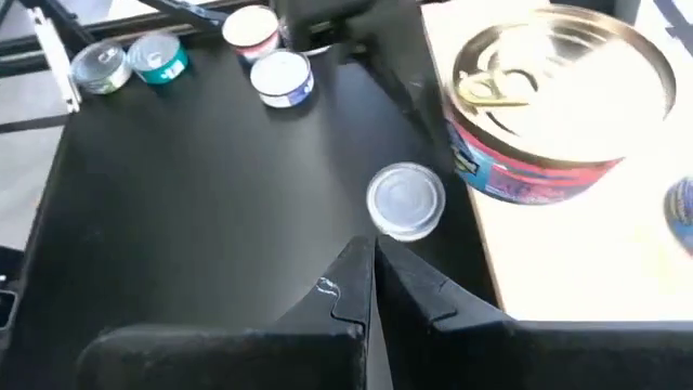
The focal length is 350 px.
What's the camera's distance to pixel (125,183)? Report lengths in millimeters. Maybe 498 millimeters.
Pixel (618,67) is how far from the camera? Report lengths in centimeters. The depth is 15 centimeters.
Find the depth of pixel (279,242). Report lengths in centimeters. About 43 centimeters from the camera.
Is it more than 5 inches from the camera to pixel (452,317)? No.
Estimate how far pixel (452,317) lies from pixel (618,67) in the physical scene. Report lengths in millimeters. The distance is about 152 millimeters.
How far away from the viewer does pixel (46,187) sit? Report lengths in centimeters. Roughly 51 centimeters.
